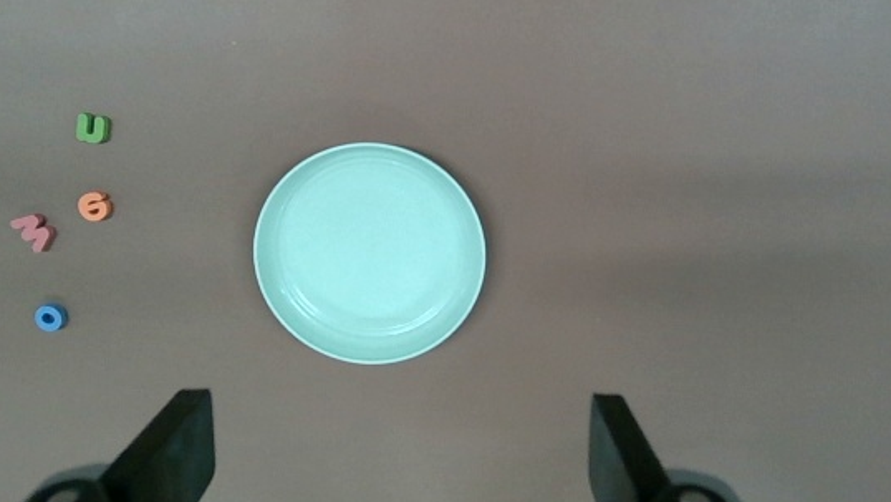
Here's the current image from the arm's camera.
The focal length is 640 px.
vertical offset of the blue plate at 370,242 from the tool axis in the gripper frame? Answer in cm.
down: 4.7 centimetres
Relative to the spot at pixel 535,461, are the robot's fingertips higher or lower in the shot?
higher
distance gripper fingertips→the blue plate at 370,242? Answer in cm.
roughly 40.9 centimetres
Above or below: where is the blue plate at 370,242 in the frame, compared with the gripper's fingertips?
above
